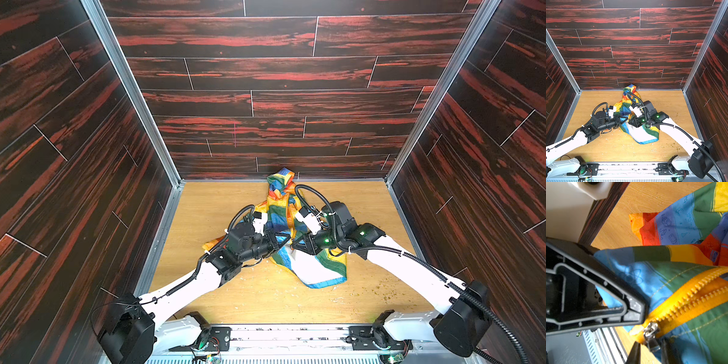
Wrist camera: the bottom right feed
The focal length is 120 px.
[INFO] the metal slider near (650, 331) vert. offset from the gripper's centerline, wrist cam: Up by 21 millimetres
